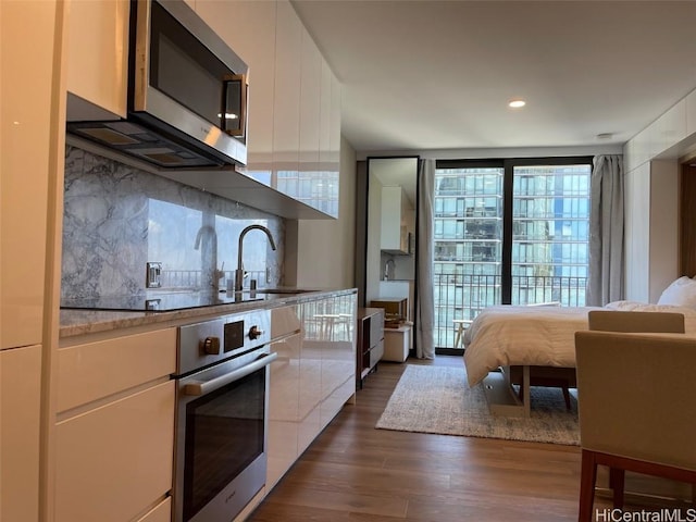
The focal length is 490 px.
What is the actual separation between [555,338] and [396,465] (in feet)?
5.20

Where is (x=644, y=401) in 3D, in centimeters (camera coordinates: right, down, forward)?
(100, 47, 166)

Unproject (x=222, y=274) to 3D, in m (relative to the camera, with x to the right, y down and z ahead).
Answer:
(-0.73, 0.08, 2.85)

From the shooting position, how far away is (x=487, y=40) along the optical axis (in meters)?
3.10

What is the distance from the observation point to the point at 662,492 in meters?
2.32

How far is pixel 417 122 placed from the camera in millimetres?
4875

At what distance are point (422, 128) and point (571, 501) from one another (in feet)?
12.4

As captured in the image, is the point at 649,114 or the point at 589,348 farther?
the point at 649,114

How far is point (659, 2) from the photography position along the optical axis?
261 centimetres

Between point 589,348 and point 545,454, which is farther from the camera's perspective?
point 545,454

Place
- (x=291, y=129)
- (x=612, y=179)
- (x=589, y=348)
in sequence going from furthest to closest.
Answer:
(x=612, y=179) > (x=291, y=129) > (x=589, y=348)

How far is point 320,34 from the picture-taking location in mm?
3041

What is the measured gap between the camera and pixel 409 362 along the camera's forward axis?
5.63m

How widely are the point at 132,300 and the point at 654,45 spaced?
11.1 feet

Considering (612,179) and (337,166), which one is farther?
(612,179)

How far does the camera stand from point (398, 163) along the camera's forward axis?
6.17 m

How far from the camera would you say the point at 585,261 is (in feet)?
19.4

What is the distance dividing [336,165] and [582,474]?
9.23ft

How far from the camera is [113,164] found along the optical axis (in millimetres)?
1925

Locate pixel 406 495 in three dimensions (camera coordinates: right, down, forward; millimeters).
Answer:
(271, 1090, 2283)

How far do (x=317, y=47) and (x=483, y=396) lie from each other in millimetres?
3000

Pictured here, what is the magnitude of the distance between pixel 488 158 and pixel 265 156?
4.18m

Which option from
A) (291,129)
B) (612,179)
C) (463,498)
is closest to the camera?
(463,498)
